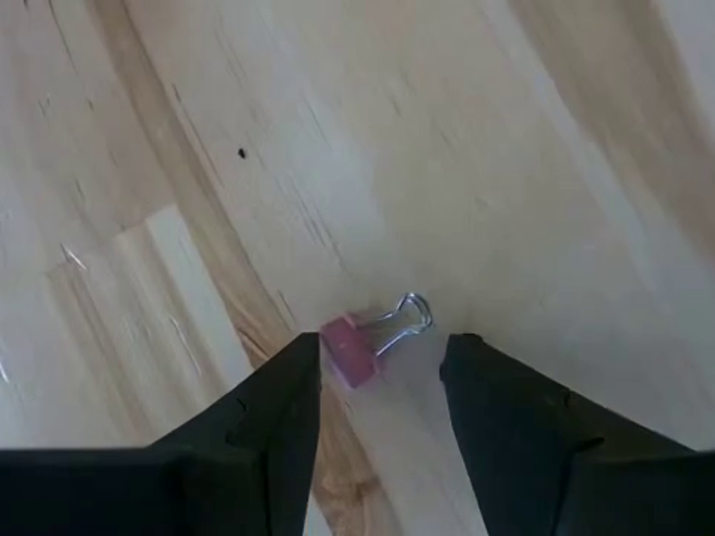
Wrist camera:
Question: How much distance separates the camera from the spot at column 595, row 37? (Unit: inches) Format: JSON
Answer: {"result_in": 4.3}

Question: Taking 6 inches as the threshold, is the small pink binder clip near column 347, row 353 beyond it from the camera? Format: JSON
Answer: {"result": false}

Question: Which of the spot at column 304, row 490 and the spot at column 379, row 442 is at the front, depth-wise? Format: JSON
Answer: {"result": "spot at column 304, row 490"}

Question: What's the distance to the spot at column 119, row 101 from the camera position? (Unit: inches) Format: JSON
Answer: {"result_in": 4.8}

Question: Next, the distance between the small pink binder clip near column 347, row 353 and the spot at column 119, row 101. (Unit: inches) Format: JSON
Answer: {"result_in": 3.4}

